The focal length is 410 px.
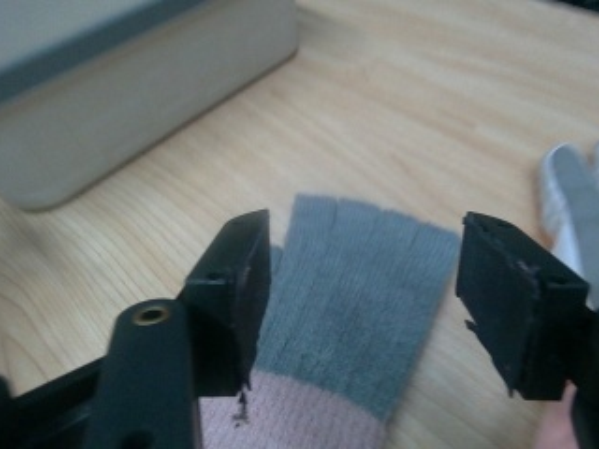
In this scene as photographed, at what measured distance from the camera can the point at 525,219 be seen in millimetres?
217

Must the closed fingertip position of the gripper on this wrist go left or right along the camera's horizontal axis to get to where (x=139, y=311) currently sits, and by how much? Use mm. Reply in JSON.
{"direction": "left", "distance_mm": 43}

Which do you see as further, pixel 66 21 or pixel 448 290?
pixel 66 21

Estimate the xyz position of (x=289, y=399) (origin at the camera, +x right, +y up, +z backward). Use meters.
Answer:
(-0.004, -0.072, -0.167)

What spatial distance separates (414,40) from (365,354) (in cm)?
27.8

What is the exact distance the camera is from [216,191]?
10.13 inches

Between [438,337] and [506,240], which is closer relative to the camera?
[506,240]

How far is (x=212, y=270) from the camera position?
0.246ft

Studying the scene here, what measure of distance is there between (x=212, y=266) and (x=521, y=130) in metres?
0.26

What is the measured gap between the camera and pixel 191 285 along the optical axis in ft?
0.24

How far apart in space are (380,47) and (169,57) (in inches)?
6.89

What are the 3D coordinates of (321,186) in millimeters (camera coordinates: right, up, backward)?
(14, 24, -250)

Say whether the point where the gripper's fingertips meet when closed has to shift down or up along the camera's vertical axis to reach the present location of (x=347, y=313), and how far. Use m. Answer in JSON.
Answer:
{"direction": "down", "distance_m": 0.034}

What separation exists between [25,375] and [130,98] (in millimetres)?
160

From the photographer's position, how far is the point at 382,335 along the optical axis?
17.8cm

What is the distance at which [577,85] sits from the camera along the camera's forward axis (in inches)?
11.05

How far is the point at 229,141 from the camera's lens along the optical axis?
0.28 metres

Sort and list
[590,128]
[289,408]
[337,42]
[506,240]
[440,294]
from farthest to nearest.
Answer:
[337,42], [590,128], [440,294], [289,408], [506,240]

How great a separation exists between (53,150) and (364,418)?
21.8 centimetres

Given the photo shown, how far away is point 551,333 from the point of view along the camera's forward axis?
6.8cm

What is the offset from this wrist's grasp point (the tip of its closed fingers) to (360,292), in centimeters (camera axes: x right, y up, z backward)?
(1.3, -2.6, -8.0)

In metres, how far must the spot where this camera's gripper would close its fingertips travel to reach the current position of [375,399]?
0.08

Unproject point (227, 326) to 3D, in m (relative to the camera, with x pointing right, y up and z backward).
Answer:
(-0.013, -0.018, -0.073)

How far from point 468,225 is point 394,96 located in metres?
0.23

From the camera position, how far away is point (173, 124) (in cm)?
28.9

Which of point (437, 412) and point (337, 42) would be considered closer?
point (437, 412)

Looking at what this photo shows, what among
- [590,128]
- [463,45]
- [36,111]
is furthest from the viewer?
[463,45]
